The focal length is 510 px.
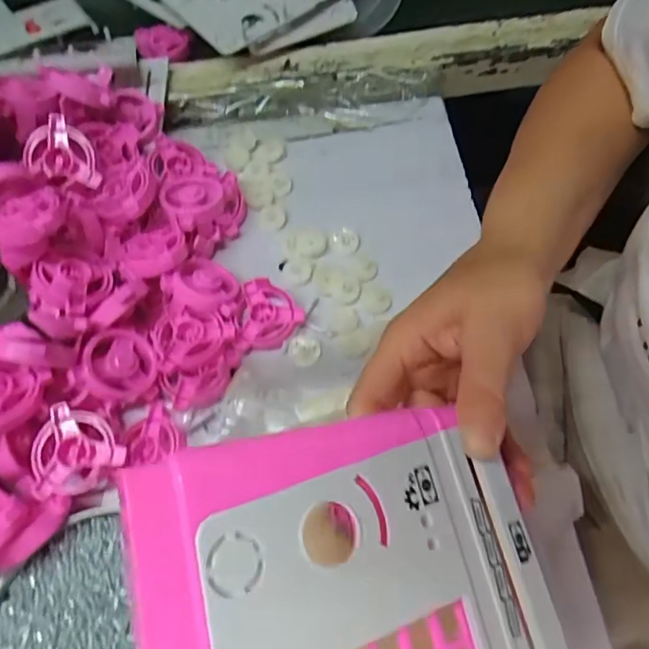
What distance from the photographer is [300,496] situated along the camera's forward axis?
18.1 cm

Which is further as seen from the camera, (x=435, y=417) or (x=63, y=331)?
(x=63, y=331)

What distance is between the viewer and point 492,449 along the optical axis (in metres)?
0.221

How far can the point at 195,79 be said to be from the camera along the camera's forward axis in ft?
1.589

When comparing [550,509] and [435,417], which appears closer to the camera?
[435,417]

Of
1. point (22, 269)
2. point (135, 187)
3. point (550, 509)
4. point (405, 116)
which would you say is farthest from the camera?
point (405, 116)

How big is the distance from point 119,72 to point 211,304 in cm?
24.0

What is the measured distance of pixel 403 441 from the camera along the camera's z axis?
0.213 meters

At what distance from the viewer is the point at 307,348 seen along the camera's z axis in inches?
15.06

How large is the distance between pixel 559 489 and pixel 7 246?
368mm

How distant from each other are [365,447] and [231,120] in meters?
0.376

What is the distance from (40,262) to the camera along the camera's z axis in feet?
1.128

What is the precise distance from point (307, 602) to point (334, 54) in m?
0.470

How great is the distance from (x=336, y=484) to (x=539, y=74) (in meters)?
0.497

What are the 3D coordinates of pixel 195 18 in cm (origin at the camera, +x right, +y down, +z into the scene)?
(-11.9, -28.4, 47.5)

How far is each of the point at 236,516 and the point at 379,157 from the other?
14.36 inches

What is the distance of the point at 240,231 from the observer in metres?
0.432

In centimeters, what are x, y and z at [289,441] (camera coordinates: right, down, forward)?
(-1.3, 4.5, 19.9)

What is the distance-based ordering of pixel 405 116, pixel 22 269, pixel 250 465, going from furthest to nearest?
pixel 405 116 > pixel 22 269 > pixel 250 465

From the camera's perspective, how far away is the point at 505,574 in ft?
0.688

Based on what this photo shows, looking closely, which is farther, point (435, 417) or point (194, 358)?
point (194, 358)

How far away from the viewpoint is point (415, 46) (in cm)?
48.5

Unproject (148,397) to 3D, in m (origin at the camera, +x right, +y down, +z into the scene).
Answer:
(-0.119, 0.049, 0.354)
